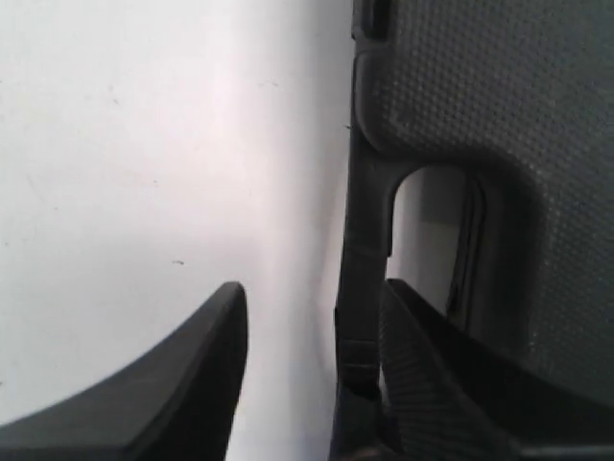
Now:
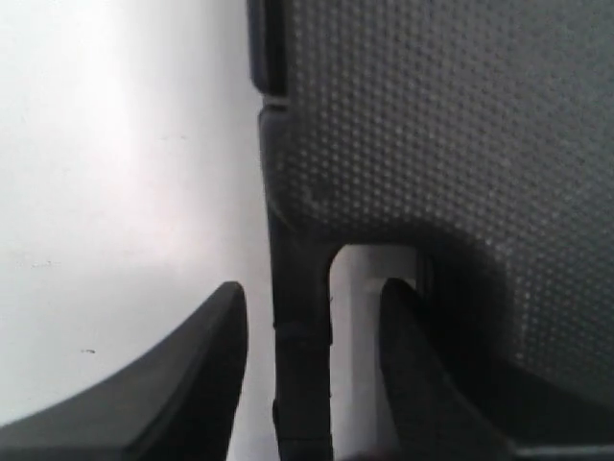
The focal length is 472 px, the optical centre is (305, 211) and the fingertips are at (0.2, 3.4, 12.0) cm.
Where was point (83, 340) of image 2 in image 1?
[175, 253]
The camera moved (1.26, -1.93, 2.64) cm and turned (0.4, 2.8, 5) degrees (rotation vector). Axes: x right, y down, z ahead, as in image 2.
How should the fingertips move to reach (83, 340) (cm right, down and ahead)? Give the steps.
In image 1: (175, 253)
Lens distortion: small
With the camera's turn undone = (175, 253) rotated by (-0.4, -2.8, -5) degrees = (154, 269)
Disparity in x = 154 − 83 = 71 px
Pixels from centre = 154 − 305 = -151 px
Depth = (focal length × move right − pixels from centre × move ahead) ÷ disparity = (472 × 1.26 − (-151) × 2.64) ÷ 71 = (594.72 − (-398.64)) ÷ 71 = 993.36 ÷ 71 = 14.0 cm
Right of the camera = (x − centre x) × depth ÷ focal length = (83 − 305) × 14.0 ÷ 472 = -6.6 cm
Down from the camera = (y − centre y) × depth ÷ focal length = (340 − 211) × 14.0 ÷ 472 = 3.8 cm
Offset = (right, down, depth) − fingertips = (-6.6, 3.8, 14.0) − (0.2, 3.4, 12.0) = (-6.8, 0.4, 2.0) cm
Would the fingertips close on that exact spot? no
